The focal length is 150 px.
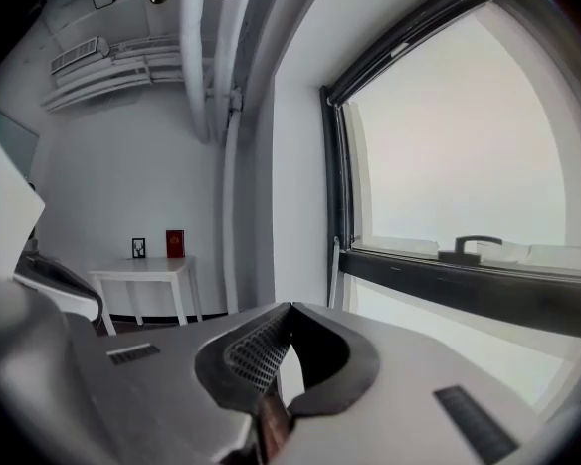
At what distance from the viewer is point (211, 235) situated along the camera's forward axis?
1443 millimetres

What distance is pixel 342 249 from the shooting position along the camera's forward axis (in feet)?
1.952

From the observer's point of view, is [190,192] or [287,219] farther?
[190,192]

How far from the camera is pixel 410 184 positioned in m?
0.389

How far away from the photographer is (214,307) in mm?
1435

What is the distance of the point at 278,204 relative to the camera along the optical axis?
55.8 centimetres

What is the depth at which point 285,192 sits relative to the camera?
1.859 feet

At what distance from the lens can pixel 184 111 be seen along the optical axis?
1.242m

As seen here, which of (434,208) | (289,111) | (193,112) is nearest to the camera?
(434,208)

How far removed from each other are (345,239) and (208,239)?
1.357 meters

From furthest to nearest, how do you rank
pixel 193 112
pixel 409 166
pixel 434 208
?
pixel 193 112 > pixel 409 166 > pixel 434 208

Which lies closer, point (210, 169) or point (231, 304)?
point (231, 304)

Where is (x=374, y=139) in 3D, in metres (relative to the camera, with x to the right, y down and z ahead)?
(0.331, -0.367, 0.489)

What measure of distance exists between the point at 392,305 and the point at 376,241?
246mm

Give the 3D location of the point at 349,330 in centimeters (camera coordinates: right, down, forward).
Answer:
(2.9, 4.9, 6.5)

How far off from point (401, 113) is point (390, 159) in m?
0.175

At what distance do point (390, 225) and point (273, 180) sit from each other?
462 millimetres

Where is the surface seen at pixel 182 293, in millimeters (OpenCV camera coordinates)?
(-1110, 626, 1304)

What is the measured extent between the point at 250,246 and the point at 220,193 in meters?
0.637

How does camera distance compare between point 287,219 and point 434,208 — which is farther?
point 287,219

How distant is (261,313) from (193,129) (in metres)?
2.010

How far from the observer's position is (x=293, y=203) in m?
0.582

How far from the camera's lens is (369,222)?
0.567m
